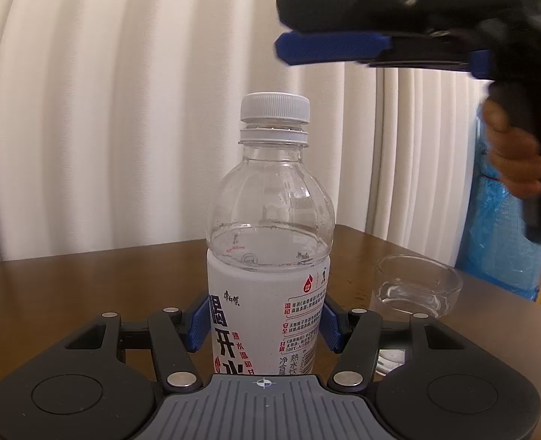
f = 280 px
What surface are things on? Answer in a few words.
A brown tabletop

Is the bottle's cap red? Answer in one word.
White

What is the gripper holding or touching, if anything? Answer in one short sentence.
The gripper's black jaws are on either side of a clear bottle with a white label, and appear to be touching it.

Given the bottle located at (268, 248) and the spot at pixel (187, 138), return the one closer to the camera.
bottle located at (268, 248)

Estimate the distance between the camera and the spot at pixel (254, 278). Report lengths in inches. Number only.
4.3

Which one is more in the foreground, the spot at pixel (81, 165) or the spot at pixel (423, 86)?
spot at pixel (81, 165)

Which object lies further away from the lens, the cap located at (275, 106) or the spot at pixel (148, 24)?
spot at pixel (148, 24)

